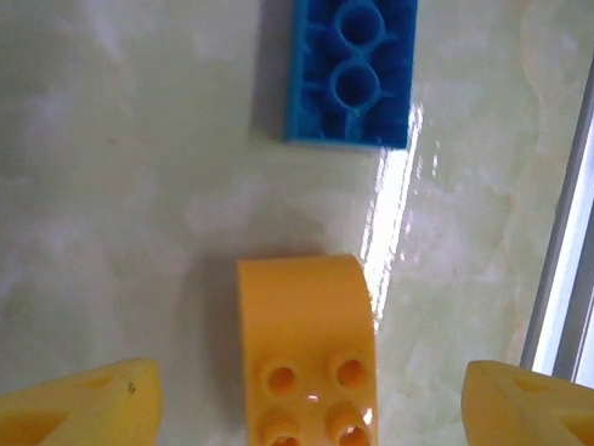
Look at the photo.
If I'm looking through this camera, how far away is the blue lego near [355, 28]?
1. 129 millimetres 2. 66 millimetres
1.

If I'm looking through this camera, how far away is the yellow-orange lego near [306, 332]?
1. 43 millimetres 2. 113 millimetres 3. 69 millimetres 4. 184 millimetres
2.

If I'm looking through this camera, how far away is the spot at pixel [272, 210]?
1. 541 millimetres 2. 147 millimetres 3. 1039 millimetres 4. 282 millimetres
2.

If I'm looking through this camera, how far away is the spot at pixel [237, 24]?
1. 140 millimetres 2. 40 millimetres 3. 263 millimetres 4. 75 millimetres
1.

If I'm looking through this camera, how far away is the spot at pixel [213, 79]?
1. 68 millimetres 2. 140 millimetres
2.

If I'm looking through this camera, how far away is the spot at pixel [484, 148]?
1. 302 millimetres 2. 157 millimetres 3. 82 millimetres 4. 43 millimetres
2.

